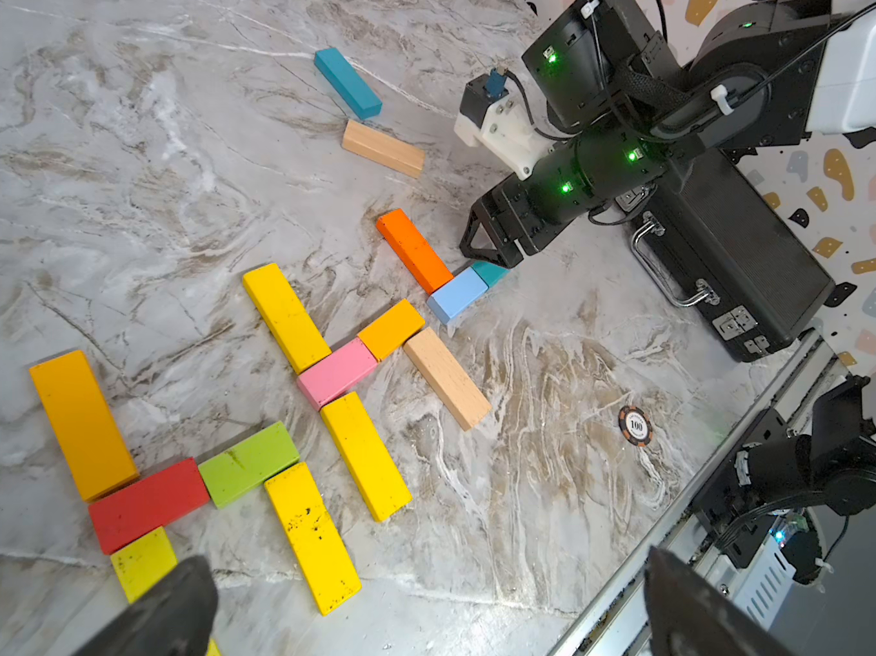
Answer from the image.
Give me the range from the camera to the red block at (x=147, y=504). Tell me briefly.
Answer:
Estimated at 27 cm.
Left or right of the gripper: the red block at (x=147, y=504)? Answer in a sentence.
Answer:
I'm going with left.
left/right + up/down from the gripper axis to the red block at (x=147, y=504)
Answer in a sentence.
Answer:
Shift 17 cm left and 12 cm down.
